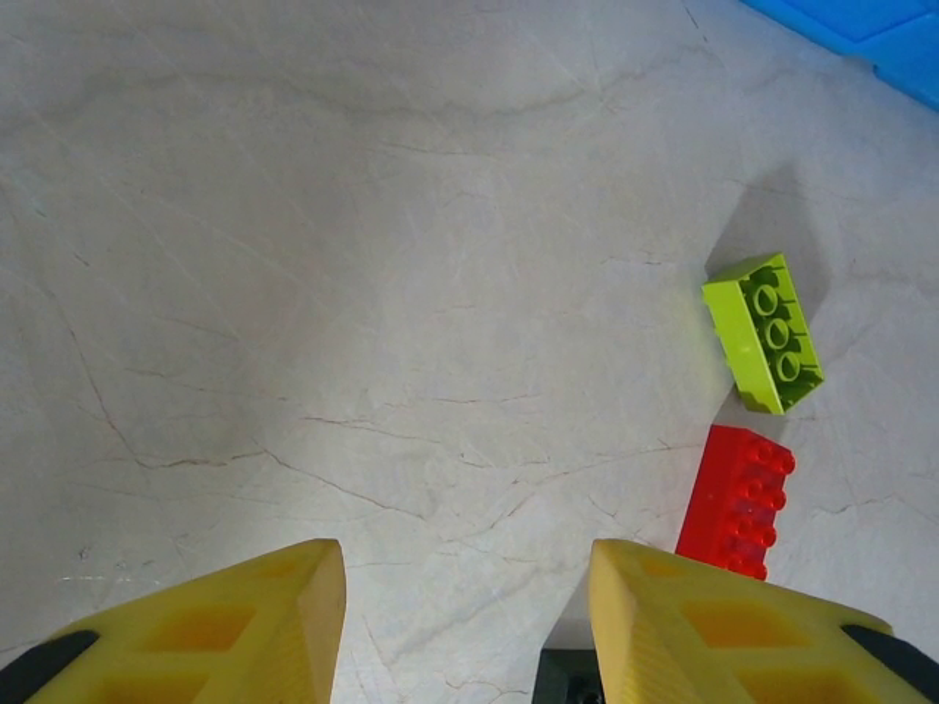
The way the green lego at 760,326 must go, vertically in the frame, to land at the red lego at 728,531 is down.
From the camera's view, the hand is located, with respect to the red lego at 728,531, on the left.
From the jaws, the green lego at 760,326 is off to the right as seen in the photo.
